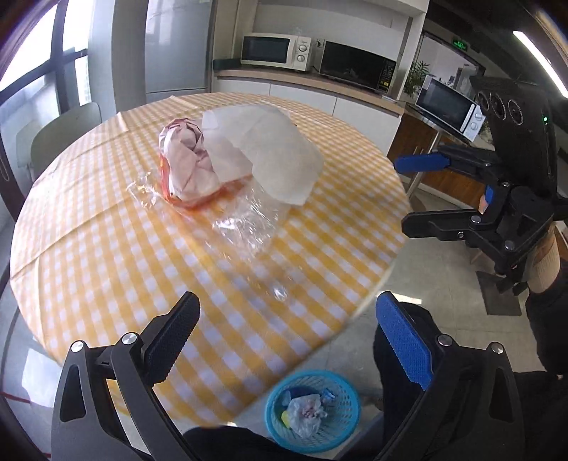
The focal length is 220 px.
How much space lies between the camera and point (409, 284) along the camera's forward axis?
111.9cm

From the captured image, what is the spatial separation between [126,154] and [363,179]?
0.403m

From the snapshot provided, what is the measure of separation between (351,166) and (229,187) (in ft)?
0.649

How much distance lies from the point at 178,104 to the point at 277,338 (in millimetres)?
602

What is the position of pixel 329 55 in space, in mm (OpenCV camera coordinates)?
(251, -1082, 951)

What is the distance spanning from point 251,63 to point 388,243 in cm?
144.4

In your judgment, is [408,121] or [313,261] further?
[408,121]

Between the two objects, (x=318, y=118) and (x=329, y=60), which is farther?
(x=329, y=60)

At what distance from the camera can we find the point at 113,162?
27.1cm

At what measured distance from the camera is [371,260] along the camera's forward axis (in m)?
0.211

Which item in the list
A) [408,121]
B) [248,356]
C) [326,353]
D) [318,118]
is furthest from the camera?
[408,121]

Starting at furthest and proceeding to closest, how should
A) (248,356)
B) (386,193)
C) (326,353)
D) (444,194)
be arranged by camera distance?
1. (444,194)
2. (326,353)
3. (386,193)
4. (248,356)

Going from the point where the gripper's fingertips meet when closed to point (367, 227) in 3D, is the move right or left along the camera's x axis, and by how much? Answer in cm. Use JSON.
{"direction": "right", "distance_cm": 9.3}

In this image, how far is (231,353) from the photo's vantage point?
13.7 cm

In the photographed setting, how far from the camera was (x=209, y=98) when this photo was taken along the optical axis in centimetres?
49.5

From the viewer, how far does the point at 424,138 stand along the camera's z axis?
139.0 centimetres

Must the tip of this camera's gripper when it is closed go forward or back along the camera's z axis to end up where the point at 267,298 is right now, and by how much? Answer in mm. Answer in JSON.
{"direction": "forward", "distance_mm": 40}

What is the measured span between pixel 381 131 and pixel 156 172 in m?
1.217

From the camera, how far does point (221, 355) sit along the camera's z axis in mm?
135

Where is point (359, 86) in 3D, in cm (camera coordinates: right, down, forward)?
(44.8, -93.6, 106.7)

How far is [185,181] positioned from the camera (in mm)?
179

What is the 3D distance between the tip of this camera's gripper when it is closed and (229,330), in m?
0.057

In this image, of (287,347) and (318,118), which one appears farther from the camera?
(318,118)

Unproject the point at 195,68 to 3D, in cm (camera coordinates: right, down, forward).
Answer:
(-54.5, -100.2, 92.5)

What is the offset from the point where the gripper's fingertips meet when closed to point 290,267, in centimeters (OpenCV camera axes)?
(0.3, -0.8, 6.3)

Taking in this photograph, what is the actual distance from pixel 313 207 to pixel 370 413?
0.866m

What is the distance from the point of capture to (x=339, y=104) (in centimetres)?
101.4
